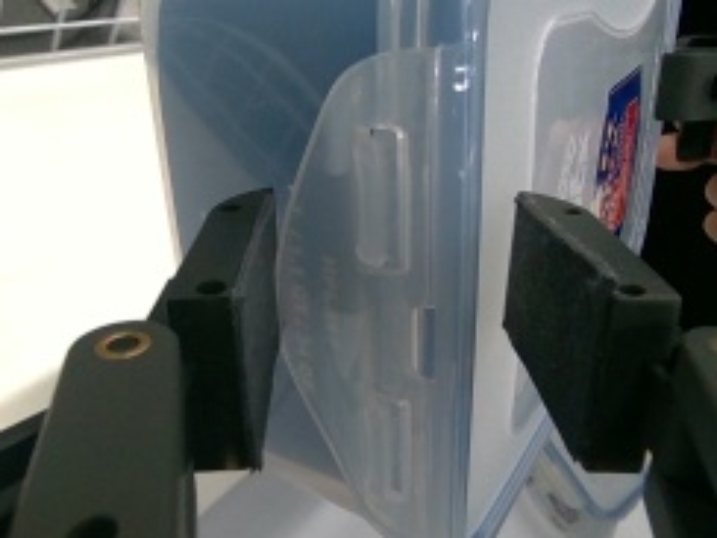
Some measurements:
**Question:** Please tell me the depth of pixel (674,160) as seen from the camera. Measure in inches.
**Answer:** It's about 11.4 in away.

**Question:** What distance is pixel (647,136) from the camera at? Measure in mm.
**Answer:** Somewhere near 271 mm.

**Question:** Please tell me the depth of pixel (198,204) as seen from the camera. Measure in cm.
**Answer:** I'd say 16.5 cm.

